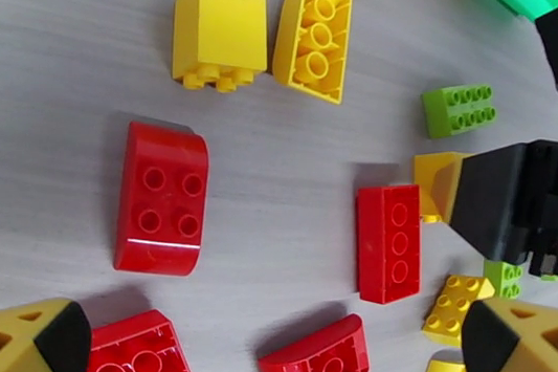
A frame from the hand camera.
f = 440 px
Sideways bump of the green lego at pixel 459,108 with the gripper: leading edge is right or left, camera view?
Right.

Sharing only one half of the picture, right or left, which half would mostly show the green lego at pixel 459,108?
Right.

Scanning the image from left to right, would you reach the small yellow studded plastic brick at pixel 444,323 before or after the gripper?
After.

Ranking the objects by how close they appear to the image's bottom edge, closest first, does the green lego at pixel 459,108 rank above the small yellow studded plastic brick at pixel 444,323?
No.

